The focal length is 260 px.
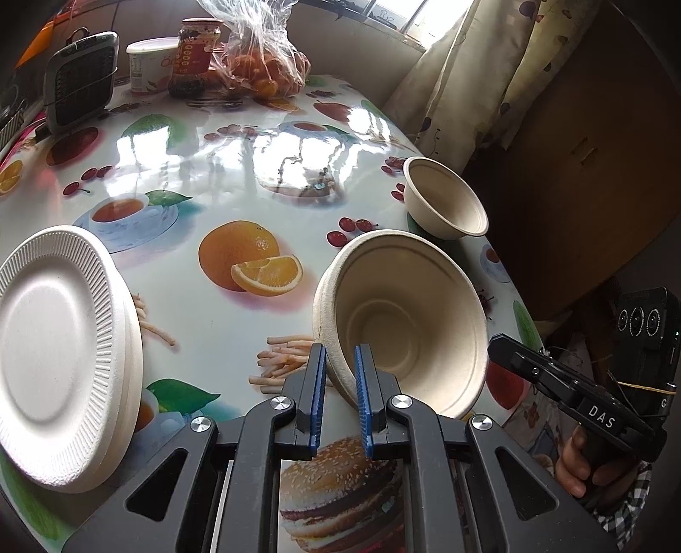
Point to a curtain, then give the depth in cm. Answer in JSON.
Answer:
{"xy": [468, 85], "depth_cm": 41.9}

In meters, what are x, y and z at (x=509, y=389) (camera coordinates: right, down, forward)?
(0.196, 0.120, 0.238)

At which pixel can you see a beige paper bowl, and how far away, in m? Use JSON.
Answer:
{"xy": [409, 315], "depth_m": 0.190}

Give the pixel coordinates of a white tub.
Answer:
(149, 64)

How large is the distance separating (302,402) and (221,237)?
0.157 m

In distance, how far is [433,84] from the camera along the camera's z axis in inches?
21.52

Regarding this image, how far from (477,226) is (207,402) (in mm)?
333

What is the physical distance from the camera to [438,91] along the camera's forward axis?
454 millimetres

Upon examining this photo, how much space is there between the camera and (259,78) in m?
0.308

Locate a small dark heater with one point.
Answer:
[81,81]

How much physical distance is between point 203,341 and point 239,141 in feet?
0.767

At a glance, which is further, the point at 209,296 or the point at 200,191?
the point at 200,191

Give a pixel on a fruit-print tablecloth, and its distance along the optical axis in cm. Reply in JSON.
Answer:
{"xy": [238, 170], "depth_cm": 23.3}

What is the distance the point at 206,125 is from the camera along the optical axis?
25.2cm

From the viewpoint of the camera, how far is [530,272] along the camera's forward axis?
2.647 feet

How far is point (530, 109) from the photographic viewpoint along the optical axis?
629 millimetres

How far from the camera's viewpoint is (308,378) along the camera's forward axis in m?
0.093

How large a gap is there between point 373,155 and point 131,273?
1.148ft

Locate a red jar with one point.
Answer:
(196,55)

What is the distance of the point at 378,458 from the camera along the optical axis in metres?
0.067

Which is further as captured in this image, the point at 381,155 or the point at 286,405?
the point at 381,155

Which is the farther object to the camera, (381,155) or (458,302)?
(381,155)

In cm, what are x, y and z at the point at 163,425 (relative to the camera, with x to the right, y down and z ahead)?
(-10.4, 8.3, 11.2)
